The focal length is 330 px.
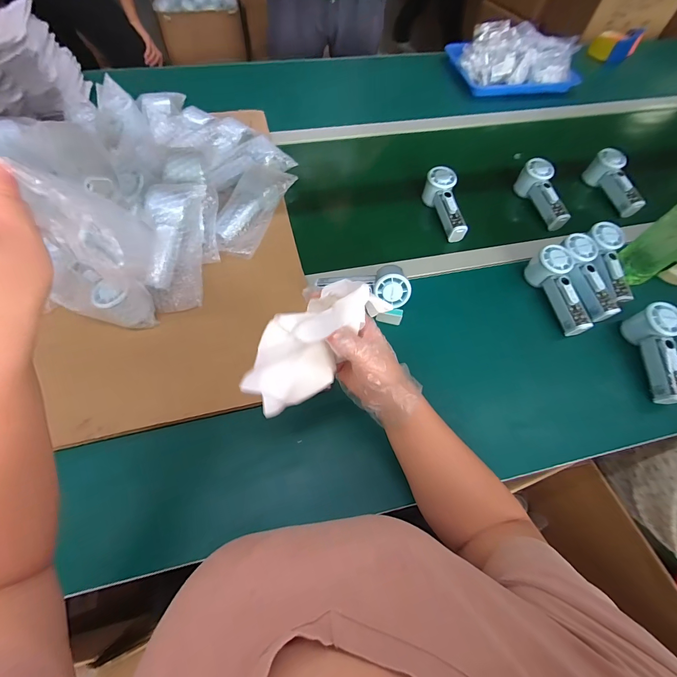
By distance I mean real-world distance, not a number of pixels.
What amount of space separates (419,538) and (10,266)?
37.6cm

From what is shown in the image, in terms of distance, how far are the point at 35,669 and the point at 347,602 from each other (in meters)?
0.20

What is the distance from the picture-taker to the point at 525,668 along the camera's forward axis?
0.19m

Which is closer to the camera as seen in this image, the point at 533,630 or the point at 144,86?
the point at 533,630

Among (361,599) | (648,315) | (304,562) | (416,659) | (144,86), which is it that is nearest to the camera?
(416,659)

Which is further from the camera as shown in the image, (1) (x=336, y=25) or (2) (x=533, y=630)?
(1) (x=336, y=25)

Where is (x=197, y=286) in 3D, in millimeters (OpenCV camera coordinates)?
(-227, -84, 536)

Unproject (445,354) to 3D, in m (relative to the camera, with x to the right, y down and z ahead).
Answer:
(0.234, 0.035, 0.729)

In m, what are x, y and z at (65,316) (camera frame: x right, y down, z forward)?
(-0.384, -0.031, 0.469)

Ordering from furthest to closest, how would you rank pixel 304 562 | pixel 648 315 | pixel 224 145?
pixel 224 145
pixel 648 315
pixel 304 562

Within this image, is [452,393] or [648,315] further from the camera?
[452,393]

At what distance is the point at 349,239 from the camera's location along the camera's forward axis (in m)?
1.49

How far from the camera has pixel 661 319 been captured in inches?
19.73

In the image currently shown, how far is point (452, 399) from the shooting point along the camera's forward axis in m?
0.73

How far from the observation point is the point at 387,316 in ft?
1.77

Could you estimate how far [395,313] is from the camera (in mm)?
532

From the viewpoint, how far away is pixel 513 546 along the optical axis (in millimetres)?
305

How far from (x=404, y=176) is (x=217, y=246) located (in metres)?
0.96

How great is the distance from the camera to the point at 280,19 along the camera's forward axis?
116.5 cm

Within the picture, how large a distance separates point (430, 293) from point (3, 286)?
648mm

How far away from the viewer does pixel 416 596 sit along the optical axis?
23.6 centimetres

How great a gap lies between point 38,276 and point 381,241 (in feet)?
4.28

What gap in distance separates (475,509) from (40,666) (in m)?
0.37
